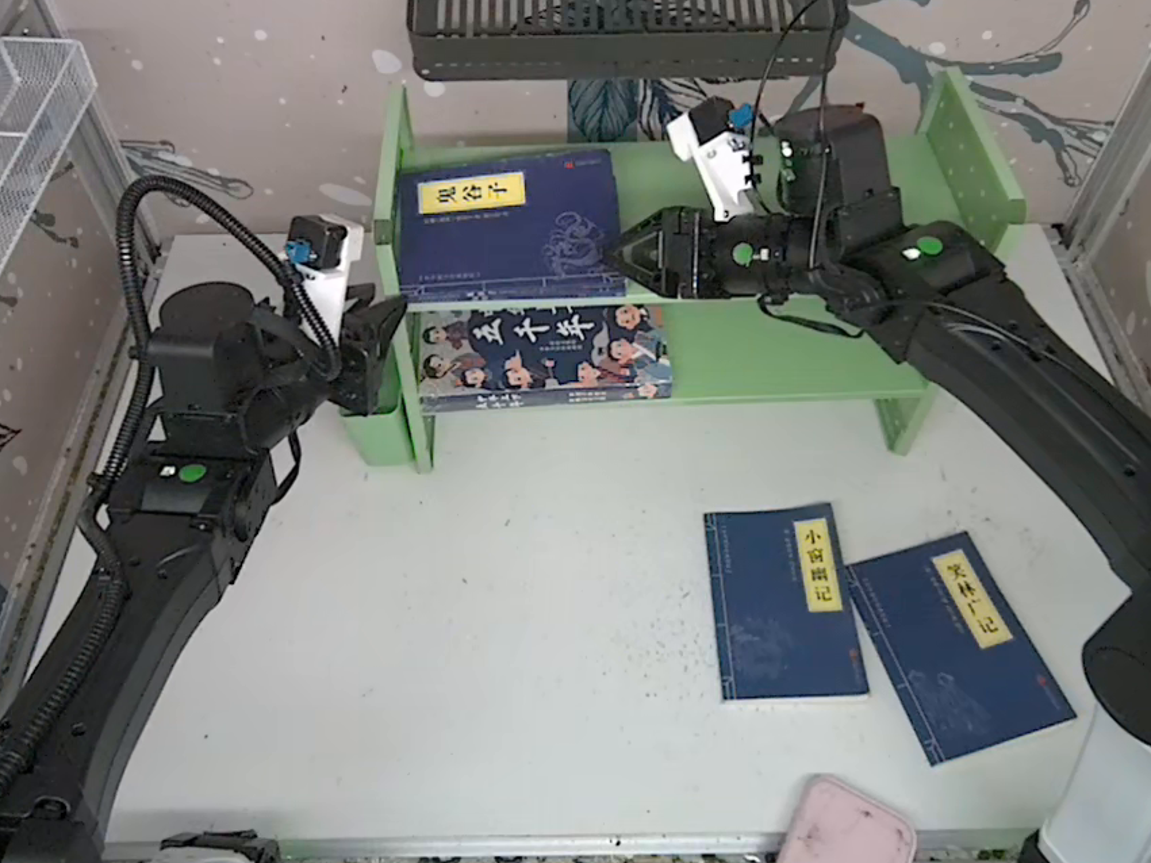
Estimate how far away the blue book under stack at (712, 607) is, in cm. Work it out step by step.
Edge pixels: (701, 513), (722, 701)
Physical span ≈ 17.9 cm
Span in pixels = √((722 − 701)² + (701 − 513)²) = 189 px
Focal length ≈ 980 px
Distance = focal length × physical span / span in pixels = 980 × 17.9 / 189 = 92.8 cm
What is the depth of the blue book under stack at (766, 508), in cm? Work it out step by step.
Edge pixels: (701, 513), (831, 502)
Physical span ≈ 12.6 cm
Span in pixels = √((831 − 701)² + (513 − 502)²) = 130 px
Distance = focal length × physical span / span in pixels = 980 × 12.6 / 130 = 95.0 cm
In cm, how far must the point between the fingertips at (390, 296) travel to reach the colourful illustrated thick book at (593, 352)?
22.0
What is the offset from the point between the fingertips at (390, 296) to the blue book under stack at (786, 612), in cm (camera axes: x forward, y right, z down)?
11.8, 34.7, 28.9
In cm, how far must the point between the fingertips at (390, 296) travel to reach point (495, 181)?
13.8
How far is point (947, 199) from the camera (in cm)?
88.8
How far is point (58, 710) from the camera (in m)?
0.451
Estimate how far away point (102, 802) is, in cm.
45.0
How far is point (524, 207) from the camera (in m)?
0.832
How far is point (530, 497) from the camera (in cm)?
98.5
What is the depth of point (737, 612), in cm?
88.9
